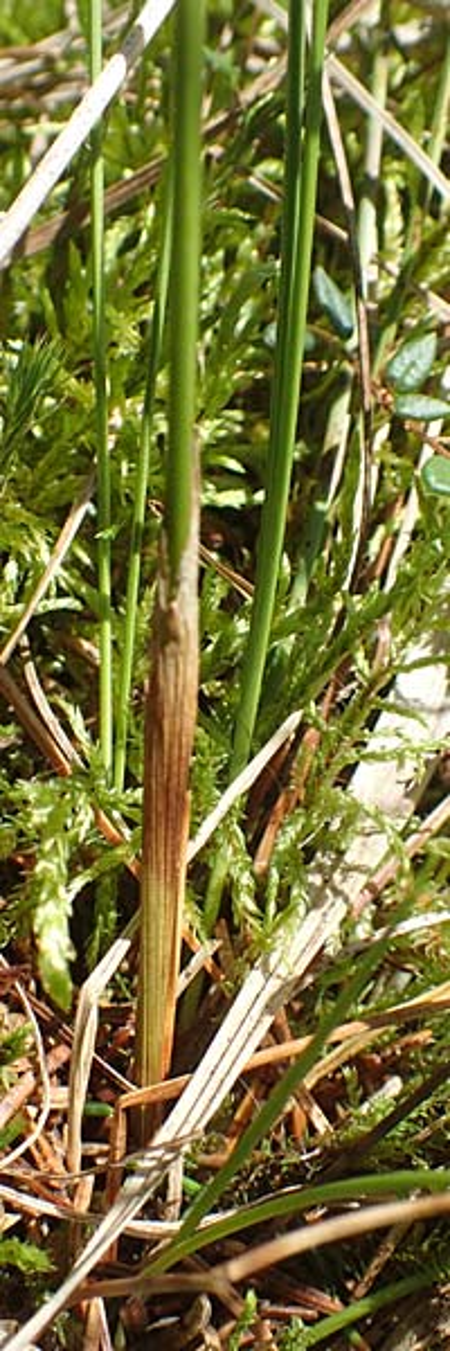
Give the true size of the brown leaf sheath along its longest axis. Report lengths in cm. About 5.2 centimeters.
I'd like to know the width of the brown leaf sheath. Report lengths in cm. About 0.3 centimeters.
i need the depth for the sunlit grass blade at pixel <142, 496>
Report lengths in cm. About 22.3 centimeters.
